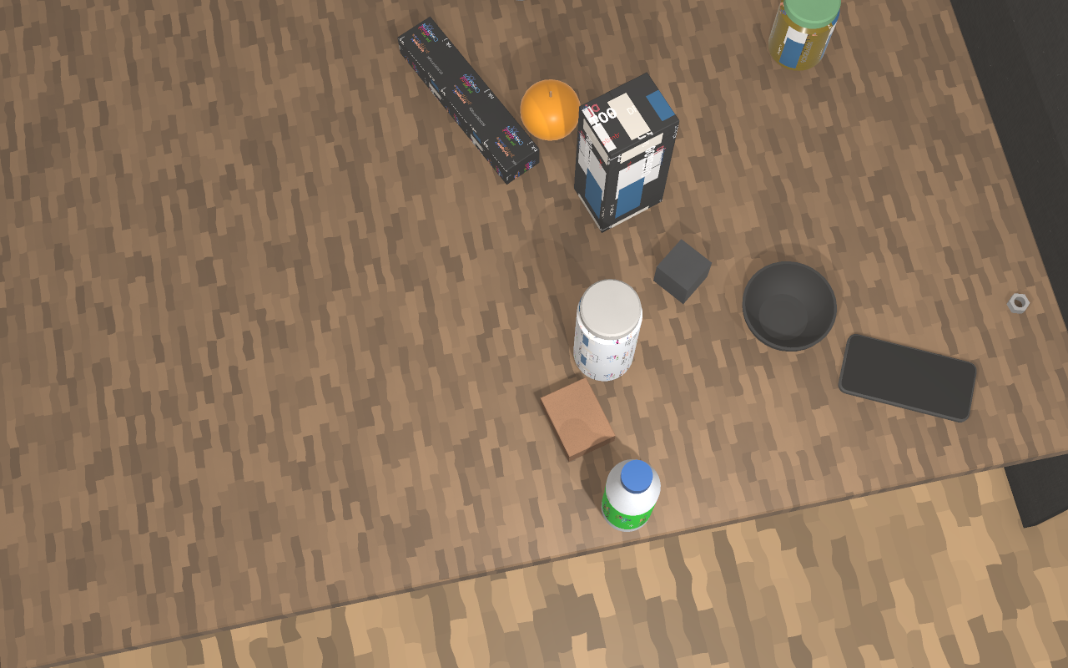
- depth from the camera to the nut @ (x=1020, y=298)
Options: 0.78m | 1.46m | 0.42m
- 1.46m
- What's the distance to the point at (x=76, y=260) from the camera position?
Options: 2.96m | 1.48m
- 1.48m
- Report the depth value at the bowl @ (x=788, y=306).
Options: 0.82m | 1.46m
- 1.46m
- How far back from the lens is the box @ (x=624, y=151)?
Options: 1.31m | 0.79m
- 1.31m
